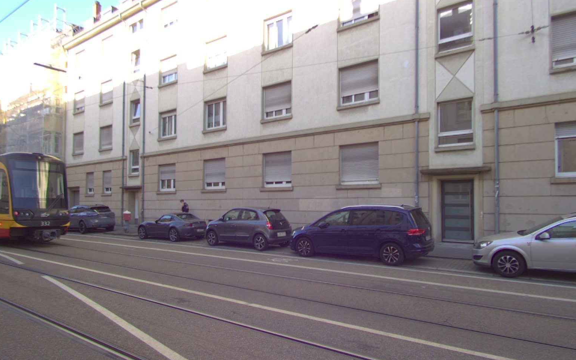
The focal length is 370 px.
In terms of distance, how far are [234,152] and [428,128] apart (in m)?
9.46

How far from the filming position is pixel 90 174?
2761 cm

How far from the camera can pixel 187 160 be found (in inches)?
838

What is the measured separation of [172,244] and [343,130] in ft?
28.3

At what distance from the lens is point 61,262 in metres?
9.45

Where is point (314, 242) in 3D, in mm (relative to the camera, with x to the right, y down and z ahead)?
(816, 1907, 11676)

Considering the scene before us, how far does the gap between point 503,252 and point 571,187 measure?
4.44 metres

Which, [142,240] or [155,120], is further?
[155,120]

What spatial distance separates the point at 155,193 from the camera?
22.8 meters

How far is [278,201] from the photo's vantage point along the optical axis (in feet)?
57.4

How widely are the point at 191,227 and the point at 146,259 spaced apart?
595 centimetres

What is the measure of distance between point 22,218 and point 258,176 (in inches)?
390

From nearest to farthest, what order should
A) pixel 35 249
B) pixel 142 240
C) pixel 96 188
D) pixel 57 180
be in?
1. pixel 35 249
2. pixel 57 180
3. pixel 142 240
4. pixel 96 188

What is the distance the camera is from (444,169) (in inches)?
520

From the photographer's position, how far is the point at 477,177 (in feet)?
42.8

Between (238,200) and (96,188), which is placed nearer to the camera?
(238,200)

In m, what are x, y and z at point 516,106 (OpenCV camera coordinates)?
(7.21, -2.25, 12.52)

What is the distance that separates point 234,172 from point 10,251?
1025 centimetres

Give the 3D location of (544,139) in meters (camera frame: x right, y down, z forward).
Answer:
(7.80, -1.17, 12.11)

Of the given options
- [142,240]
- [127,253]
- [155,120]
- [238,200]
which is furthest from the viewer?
[155,120]

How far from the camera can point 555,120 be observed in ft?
39.3

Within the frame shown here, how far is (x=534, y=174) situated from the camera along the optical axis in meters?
12.2

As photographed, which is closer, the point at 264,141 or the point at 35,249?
the point at 35,249
